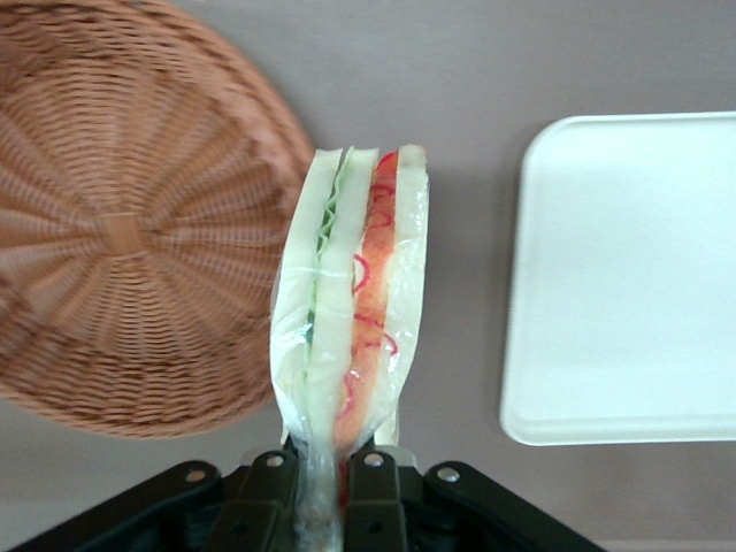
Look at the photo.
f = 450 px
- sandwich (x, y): column 352, row 299
